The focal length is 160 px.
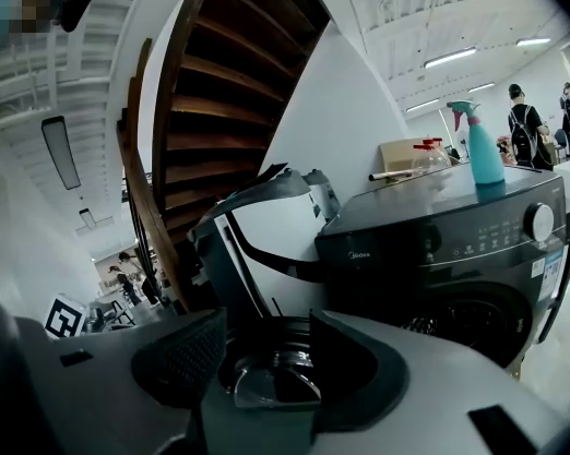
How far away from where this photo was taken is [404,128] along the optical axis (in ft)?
4.09

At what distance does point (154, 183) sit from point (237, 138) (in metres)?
0.87

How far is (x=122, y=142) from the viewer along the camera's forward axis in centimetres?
96.6

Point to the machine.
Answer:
[458, 242]

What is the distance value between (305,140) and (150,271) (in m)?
2.94

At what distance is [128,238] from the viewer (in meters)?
2.79

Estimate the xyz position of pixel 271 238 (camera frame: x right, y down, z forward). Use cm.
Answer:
(-5.3, 4.3, 64.2)

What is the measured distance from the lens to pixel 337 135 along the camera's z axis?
1475mm

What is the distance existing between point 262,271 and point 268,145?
157.6 centimetres

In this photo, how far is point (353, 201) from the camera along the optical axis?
691 millimetres

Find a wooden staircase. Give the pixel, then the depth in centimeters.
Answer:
[229, 112], 113.4 centimeters

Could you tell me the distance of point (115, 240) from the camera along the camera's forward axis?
2552 millimetres

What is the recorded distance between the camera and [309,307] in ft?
2.15

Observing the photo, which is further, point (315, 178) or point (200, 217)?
point (200, 217)

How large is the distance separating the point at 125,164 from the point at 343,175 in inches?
80.53

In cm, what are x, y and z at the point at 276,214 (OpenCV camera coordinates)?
(-3.1, -5.0, 63.1)

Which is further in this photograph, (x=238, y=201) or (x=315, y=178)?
(x=315, y=178)

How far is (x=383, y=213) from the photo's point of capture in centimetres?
36.8

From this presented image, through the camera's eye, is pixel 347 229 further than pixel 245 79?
No

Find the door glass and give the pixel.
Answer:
(271, 369)
